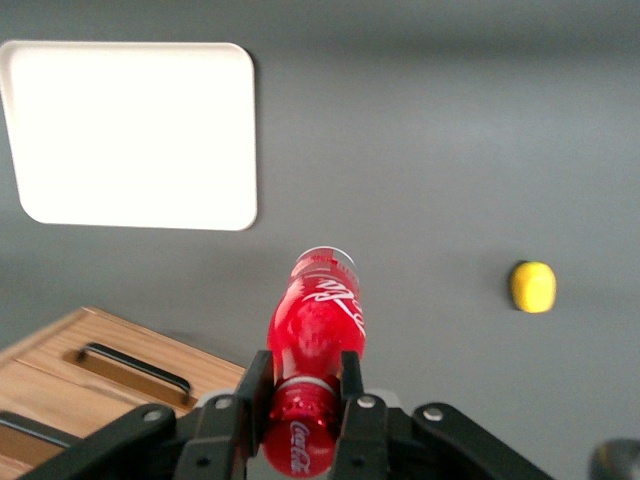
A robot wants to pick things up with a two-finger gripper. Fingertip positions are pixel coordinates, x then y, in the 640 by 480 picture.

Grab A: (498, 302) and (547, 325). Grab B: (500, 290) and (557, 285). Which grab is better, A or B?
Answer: B

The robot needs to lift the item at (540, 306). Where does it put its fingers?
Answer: [[502, 287], [555, 280]]

